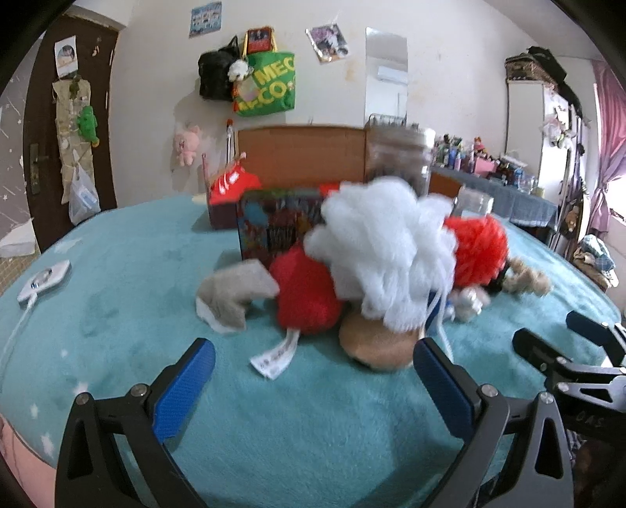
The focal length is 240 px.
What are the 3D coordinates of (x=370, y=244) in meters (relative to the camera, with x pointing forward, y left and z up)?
(0.114, -0.028, 0.013)

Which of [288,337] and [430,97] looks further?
[430,97]

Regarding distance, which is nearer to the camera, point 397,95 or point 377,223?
point 377,223

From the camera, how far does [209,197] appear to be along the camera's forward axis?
0.266m

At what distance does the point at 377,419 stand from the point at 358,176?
516mm

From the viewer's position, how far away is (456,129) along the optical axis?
50.77 inches

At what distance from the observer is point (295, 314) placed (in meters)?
0.138

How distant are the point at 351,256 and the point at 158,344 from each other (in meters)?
0.136

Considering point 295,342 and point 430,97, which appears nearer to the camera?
point 295,342

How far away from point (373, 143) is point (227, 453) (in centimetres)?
23.0

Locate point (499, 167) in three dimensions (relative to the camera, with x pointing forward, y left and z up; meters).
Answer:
(1.148, -1.261, 0.705)

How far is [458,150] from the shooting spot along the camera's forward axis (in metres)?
1.222

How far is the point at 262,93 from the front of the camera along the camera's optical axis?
957 mm

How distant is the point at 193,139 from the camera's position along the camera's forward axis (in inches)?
44.10

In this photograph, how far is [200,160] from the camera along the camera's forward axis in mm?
1258

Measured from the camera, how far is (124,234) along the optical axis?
1.007ft

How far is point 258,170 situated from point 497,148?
202.2 cm

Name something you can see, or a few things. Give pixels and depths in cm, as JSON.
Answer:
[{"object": "white bath pouf", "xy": [384, 250], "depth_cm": 11.2}, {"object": "red plush", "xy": [305, 297], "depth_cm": 13.9}]
